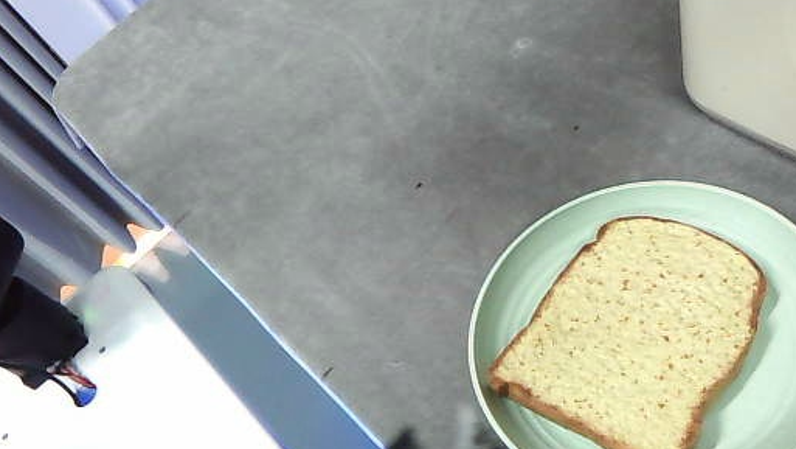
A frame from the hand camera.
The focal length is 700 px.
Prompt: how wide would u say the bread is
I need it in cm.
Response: 11 centimetres

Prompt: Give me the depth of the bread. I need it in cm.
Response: 38 centimetres

